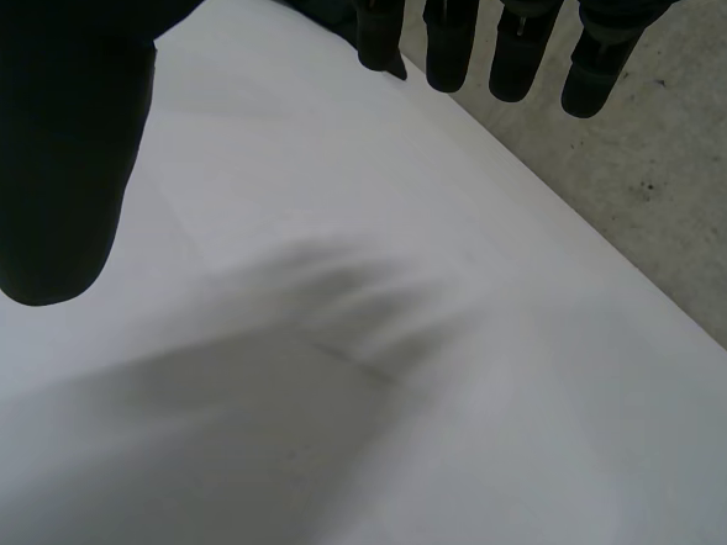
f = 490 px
1. So how far away from us is the point at [70, 318] in this picture? I need it in m. Roughly is fine. Just the number.
0.16
2. State how much farther from the camera the point at [537, 370] is than the point at [399, 516]. I need it in m. Roughly is fine. Just the number.
0.11
3. Range to the point at [385, 96]? I need it in m. Roughly is fine. Just the number.
0.52
4. Range to the point at [696, 217]? I need it in m. Roughly is fine. Just the number.
0.55
5. What is the distance between the point at [664, 456] and the point at [70, 318], measured point to point? I need it in m. Roughly is fine. Just the number.
0.32
6. Find the distance between the point at [377, 155] and the camera. I need it in m. Roughly is fine. Just the number.
0.38
7. How far away from the viewer does the point at [664, 456] sit? I need it in m. Roughly is fine. Just the number.
0.29
